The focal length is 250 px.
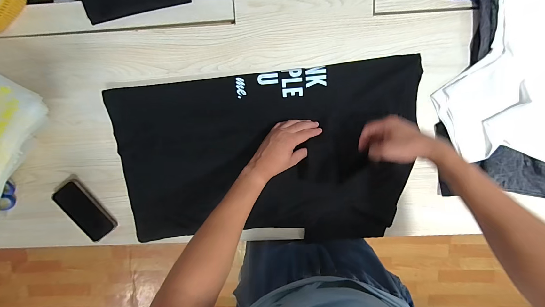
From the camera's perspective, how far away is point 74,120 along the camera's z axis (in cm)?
56.7

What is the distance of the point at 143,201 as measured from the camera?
24.85 inches

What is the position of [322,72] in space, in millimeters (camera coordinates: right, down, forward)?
(113, -180, 548)

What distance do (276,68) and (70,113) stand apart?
19.06 inches

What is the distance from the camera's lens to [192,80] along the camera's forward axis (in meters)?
0.570

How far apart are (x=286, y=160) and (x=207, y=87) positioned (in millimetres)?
255

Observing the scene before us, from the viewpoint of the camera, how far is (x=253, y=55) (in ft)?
1.820

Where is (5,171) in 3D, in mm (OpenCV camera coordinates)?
(-584, 40, 536)

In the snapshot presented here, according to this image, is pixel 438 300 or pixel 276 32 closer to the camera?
pixel 276 32

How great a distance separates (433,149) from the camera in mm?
403

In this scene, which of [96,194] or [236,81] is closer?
[236,81]

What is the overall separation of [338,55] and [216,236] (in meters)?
0.452

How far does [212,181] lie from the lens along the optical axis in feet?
2.001

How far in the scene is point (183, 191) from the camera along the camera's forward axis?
0.628 meters

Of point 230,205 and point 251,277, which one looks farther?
point 251,277

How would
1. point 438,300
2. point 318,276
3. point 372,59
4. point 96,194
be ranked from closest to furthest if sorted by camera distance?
point 318,276
point 372,59
point 96,194
point 438,300

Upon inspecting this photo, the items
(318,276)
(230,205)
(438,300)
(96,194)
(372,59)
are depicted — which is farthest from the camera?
(438,300)

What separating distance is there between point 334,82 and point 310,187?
0.249 m

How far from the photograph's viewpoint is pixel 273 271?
0.542m

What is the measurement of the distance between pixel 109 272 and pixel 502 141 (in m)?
1.983

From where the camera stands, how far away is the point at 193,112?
58.0cm

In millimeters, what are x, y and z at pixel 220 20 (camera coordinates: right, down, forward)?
(-117, -299, 550)

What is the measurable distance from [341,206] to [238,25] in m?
0.484
